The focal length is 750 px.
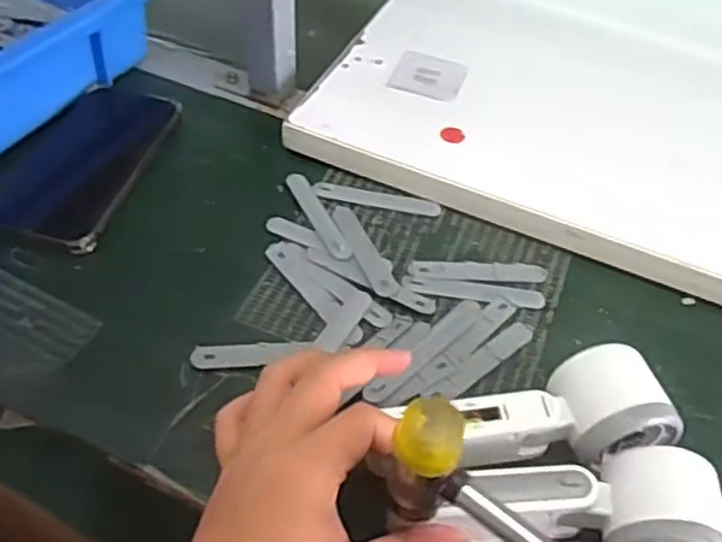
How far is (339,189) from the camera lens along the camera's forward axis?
0.57m

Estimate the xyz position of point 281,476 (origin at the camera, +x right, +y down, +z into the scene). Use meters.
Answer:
(-0.037, 0.095, 0.345)

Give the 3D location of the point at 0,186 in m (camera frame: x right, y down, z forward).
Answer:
(-0.266, -0.063, 0.552)

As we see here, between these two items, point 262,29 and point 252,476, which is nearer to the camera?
point 252,476

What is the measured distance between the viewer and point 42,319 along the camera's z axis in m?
0.48

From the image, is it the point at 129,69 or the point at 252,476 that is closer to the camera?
the point at 252,476

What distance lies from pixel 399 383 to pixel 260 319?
0.331 ft

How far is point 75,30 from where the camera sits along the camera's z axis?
0.56 metres

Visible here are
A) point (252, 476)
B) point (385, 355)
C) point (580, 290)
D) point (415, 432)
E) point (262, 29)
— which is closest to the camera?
point (415, 432)

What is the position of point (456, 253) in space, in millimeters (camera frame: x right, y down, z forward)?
(68, -12, 532)

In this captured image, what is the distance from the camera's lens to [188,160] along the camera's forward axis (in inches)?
22.63

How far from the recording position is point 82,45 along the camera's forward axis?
57.6cm

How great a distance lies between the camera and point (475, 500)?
0.32 meters

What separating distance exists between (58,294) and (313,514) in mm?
253

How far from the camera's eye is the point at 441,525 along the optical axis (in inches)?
14.32

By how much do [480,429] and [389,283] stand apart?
0.434 feet

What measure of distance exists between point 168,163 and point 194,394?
20.6cm

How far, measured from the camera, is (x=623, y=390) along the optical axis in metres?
0.41

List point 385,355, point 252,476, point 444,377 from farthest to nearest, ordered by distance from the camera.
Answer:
point 444,377, point 385,355, point 252,476

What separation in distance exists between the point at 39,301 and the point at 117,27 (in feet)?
0.80

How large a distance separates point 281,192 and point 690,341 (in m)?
0.30

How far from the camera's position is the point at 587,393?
412 millimetres

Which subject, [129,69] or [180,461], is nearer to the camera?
[180,461]
